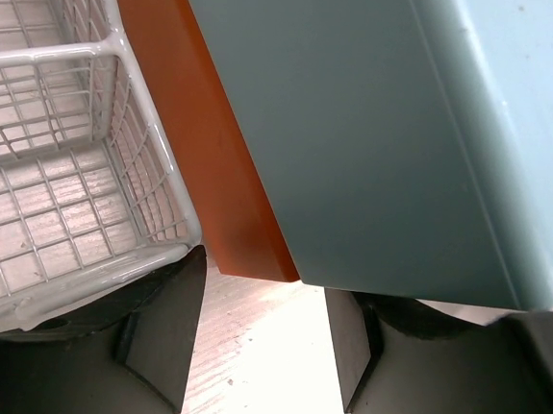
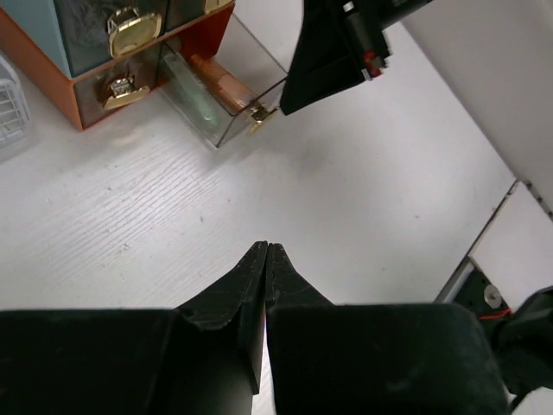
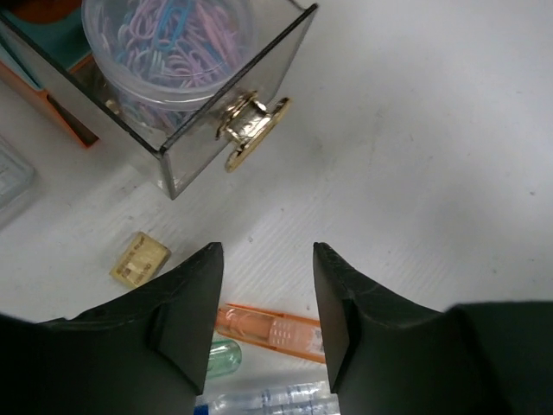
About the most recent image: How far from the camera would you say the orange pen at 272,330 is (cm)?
It's 22.2 centimeters away.
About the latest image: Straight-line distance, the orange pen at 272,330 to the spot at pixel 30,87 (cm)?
Around 18.8 centimeters, point to point.
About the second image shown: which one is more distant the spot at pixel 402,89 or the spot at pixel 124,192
Probably the spot at pixel 402,89.
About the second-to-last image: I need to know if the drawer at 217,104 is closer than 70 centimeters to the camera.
yes
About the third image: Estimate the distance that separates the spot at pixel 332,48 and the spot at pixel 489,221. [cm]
It comes to 20.4 centimeters.
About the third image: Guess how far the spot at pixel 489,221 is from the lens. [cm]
About 29.5 centimeters from the camera.
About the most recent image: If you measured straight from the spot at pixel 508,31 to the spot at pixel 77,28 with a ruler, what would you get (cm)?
approx 39.4 centimeters
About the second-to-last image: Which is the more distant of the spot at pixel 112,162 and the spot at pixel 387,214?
It's the spot at pixel 387,214.
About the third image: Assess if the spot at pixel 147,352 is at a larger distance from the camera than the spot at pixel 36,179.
no
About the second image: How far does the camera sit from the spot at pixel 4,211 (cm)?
I'd estimate 25.3 centimeters.
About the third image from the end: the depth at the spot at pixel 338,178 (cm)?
Depth: 7.9 centimeters.
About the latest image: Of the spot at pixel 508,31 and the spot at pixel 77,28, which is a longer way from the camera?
The spot at pixel 508,31 is the farther one.
